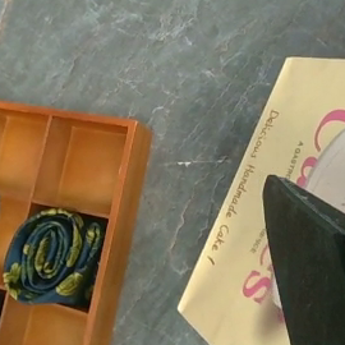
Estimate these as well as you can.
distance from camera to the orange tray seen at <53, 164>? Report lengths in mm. 492 mm
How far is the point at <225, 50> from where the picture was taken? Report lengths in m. 0.488 m
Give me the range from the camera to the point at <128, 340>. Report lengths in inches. 18.5 in
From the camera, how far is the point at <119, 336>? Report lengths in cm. 47.2 cm
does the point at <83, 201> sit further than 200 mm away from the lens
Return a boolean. true
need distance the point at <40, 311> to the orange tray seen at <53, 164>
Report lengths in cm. 14.4 cm
